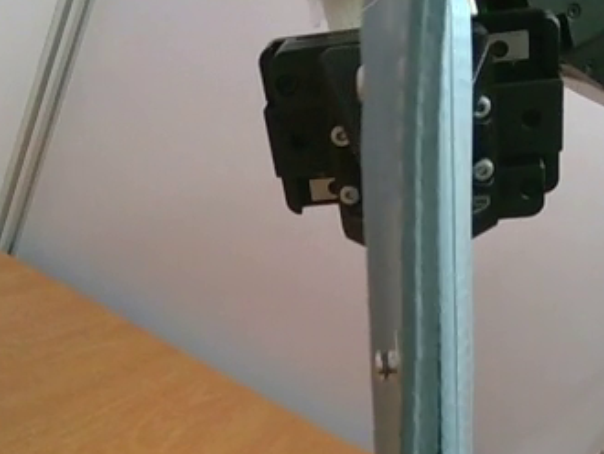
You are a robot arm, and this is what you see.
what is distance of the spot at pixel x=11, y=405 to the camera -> 25.9 in from the camera.
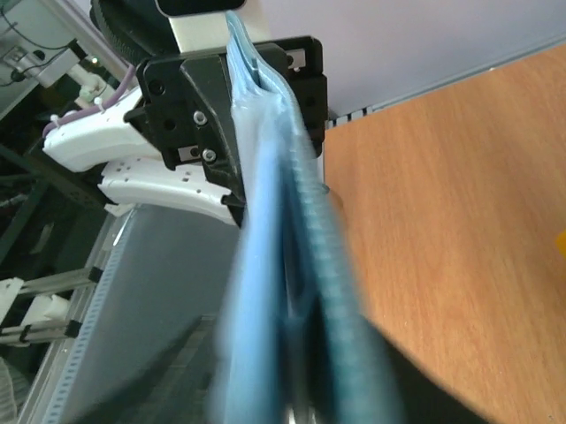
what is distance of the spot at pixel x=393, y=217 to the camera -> 18.3 in from the camera.
